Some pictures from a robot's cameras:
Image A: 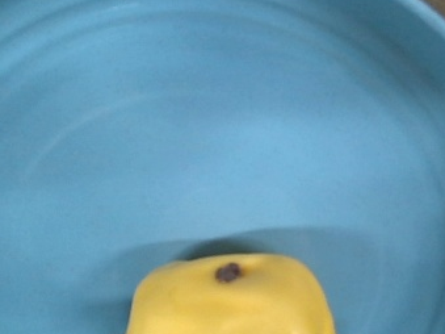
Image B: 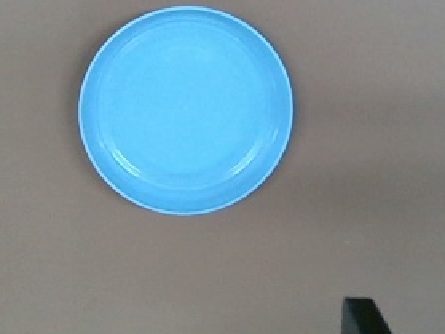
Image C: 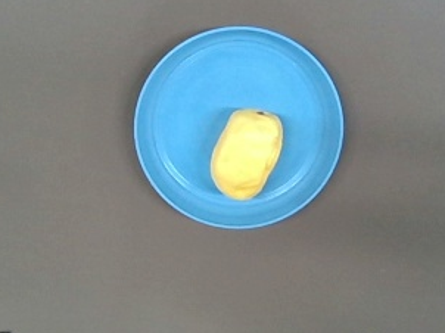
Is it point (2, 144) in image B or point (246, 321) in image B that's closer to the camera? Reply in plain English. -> The nearer one is point (2, 144) in image B.
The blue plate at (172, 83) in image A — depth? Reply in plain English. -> That's 132 millimetres.
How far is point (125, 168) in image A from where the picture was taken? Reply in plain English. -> 141 millimetres, roughly.
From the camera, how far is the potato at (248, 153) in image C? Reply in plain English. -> About 518 millimetres from the camera.
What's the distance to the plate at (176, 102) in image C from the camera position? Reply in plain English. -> I'd estimate 547 millimetres.
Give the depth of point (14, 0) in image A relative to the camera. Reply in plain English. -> I'd say 121 millimetres.
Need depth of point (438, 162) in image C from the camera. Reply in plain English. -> It's about 567 millimetres away.
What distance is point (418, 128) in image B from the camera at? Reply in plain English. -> It's 619 millimetres away.
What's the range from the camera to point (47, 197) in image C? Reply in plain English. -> Approximately 587 millimetres.
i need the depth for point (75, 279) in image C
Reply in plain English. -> 617 millimetres from the camera.
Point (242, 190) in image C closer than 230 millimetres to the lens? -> No.
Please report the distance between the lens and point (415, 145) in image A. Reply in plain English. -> 131 millimetres, roughly.
